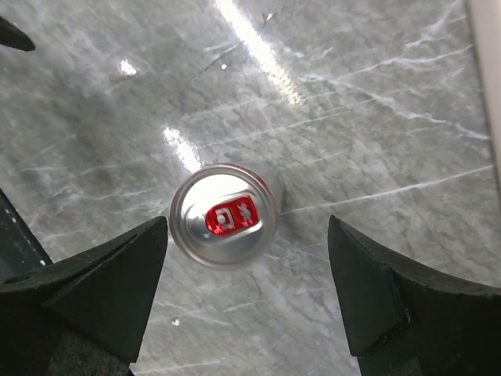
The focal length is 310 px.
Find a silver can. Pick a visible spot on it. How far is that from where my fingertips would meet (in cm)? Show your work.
Where the fingertips would meet: pixel (245, 224), depth ≈ 14.9 cm
Silver can: pixel (225, 209), depth ≈ 14.5 cm
Forward = object depth - fingertip depth = 14.5 - 14.9 = -0.4 cm
Right of the fingertips ≈ -0.9 cm
Down from the fingertips ≈ -0.8 cm
Total distance = √(forward² + right² + down²) = √((-0.4)² + (-0.9)² + (-0.8)²) = 1.3 cm
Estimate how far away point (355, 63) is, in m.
0.256
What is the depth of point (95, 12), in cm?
28.0
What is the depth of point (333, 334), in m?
0.280
